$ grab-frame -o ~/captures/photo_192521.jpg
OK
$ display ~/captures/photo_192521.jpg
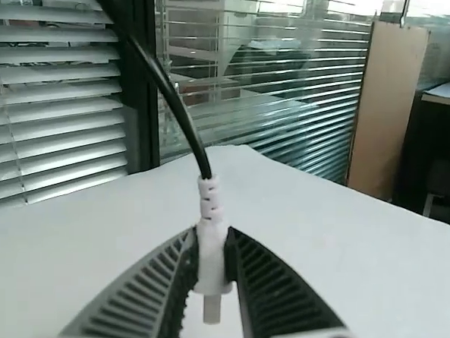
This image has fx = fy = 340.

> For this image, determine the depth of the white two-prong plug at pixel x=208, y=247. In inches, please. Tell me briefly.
I'd estimate 4.9 inches.
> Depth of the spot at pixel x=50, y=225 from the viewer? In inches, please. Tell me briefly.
It's roughly 14.8 inches from the lens.
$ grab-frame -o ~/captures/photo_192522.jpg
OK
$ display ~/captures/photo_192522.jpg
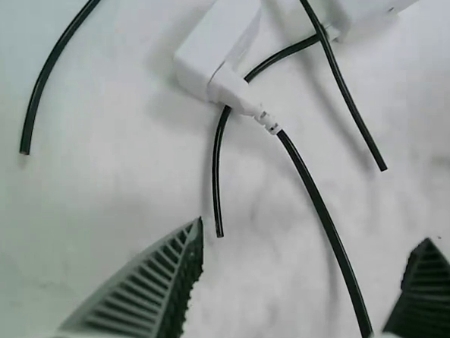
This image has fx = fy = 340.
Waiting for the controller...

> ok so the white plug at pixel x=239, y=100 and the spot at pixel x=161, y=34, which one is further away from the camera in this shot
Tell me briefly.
The spot at pixel x=161, y=34 is more distant.
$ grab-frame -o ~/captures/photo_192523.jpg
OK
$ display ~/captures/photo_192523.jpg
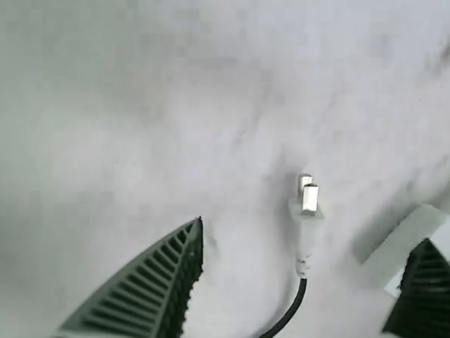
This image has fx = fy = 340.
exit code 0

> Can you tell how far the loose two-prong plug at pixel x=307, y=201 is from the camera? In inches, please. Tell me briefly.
It's 6.8 inches away.
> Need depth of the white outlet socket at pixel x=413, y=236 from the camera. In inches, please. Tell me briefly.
Close to 7.3 inches.
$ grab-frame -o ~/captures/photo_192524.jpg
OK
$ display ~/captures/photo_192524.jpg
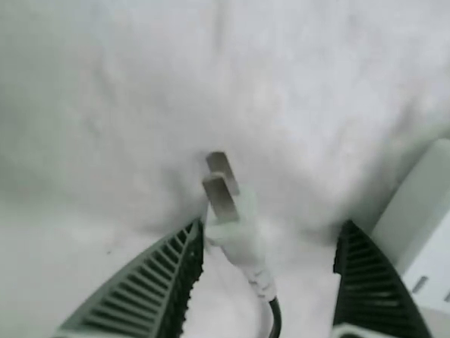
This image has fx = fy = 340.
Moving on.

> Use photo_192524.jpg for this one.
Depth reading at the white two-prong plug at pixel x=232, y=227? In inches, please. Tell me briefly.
Roughly 4.2 inches from the viewpoint.
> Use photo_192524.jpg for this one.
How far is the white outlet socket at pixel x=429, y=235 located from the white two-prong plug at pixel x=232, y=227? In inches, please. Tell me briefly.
Best guess: 2.4 inches.
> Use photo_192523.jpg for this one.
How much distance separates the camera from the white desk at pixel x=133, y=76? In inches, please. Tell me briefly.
Close to 6.5 inches.
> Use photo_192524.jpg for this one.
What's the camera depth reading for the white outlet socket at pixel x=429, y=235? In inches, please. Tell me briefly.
Maybe 4.1 inches.
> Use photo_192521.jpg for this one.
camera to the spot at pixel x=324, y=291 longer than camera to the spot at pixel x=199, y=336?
yes
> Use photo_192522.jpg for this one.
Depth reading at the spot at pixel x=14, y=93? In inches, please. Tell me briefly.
I'd estimate 7.4 inches.
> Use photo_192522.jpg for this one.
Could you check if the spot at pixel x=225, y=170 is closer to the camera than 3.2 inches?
no
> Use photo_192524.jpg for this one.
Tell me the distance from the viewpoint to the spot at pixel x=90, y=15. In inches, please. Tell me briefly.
3.6 inches or so.
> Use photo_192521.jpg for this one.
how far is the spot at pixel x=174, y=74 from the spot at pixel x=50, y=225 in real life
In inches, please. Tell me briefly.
13.6 inches or so.
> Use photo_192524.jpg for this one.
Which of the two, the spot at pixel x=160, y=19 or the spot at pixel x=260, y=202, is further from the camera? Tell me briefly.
The spot at pixel x=260, y=202 is farther.
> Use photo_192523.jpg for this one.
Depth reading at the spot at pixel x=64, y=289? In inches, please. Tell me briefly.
Around 7.6 inches.
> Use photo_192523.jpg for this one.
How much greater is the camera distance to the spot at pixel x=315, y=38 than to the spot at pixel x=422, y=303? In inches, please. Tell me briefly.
Approximately 3.0 inches.
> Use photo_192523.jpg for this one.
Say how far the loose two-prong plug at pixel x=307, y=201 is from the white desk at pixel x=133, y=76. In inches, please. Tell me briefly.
Estimated: 4.2 inches.
